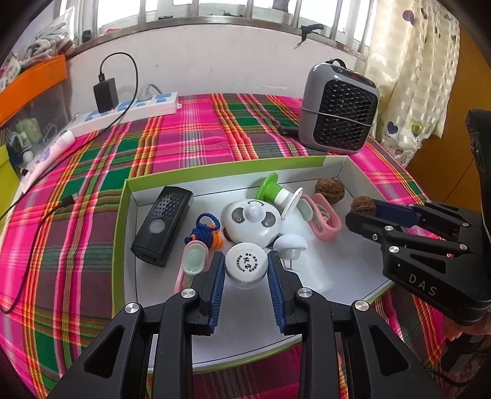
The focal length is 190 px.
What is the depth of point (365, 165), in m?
0.262
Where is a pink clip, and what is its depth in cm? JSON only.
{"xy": [324, 227], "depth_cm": 15.5}
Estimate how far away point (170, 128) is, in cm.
26.6
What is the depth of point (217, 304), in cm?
8.1
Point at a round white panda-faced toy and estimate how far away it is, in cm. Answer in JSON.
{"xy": [251, 220], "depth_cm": 14.3}
